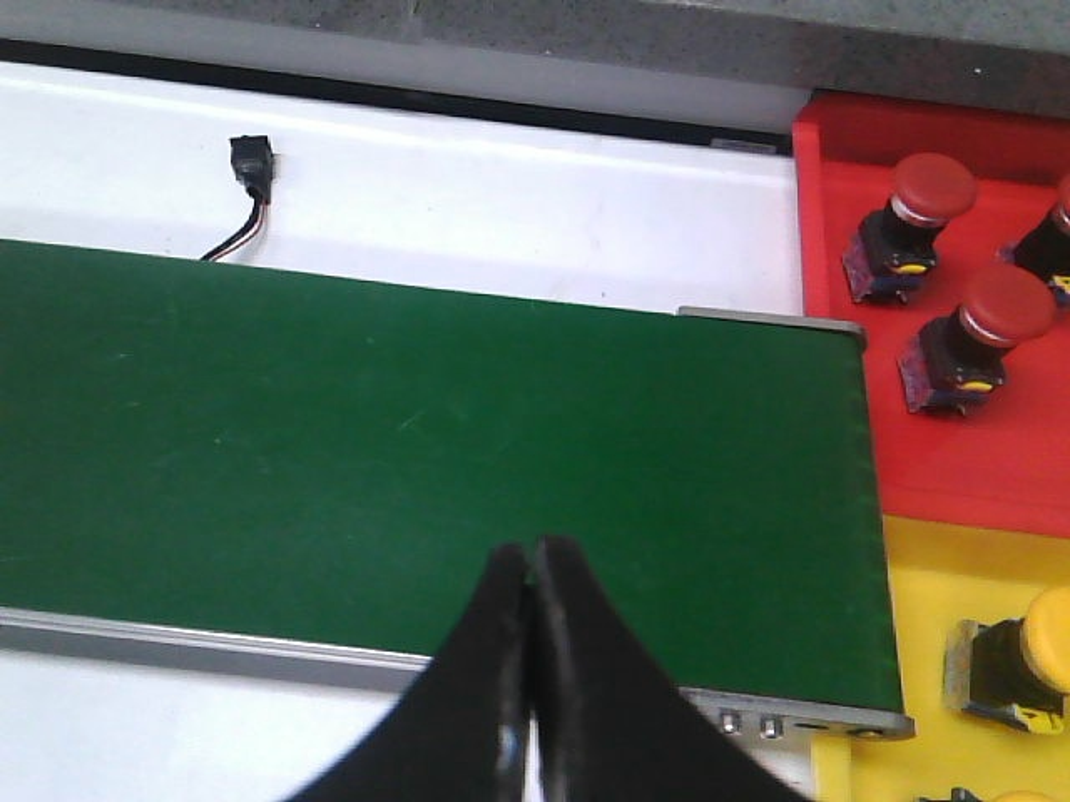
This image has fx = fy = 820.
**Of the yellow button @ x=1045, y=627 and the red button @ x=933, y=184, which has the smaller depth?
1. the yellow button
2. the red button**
1

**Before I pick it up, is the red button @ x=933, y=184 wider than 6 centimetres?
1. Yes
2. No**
2

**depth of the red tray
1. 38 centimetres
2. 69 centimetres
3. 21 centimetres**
1

